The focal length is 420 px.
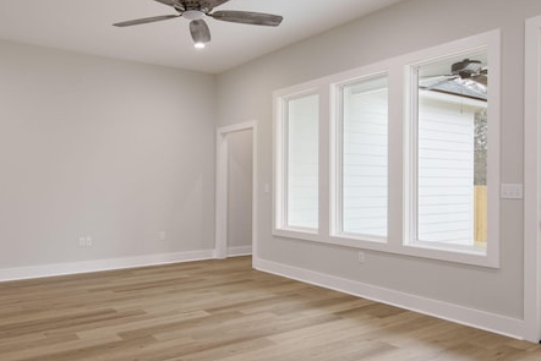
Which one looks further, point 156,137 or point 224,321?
point 156,137

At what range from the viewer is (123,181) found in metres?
6.10

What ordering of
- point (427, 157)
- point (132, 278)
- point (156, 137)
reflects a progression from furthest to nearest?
point (156, 137), point (132, 278), point (427, 157)

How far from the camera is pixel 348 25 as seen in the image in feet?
16.2

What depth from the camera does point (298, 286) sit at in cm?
512

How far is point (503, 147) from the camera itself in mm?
3671

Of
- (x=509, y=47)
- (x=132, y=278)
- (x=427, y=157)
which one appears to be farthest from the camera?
(x=132, y=278)

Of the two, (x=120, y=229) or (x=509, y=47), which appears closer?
(x=509, y=47)

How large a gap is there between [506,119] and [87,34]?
4.59 meters

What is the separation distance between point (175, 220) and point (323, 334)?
3.71 meters

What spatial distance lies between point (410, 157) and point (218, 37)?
107 inches

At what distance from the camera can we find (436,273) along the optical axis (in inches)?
161

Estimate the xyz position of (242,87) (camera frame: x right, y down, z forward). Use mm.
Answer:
(-443, -1442, 6539)

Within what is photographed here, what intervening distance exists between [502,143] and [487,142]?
139 mm

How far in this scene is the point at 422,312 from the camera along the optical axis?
4.15m

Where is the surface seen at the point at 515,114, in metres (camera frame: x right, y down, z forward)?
(1.93, -0.53, 3.60)

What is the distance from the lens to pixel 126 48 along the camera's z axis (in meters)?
5.61

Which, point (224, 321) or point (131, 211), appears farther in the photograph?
point (131, 211)

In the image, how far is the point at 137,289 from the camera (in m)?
4.78

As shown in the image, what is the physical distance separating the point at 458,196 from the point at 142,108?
4469mm

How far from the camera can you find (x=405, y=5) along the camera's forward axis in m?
4.37

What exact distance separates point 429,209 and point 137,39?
398 centimetres

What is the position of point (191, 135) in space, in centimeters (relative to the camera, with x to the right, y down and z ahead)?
(-131, -74, 683)
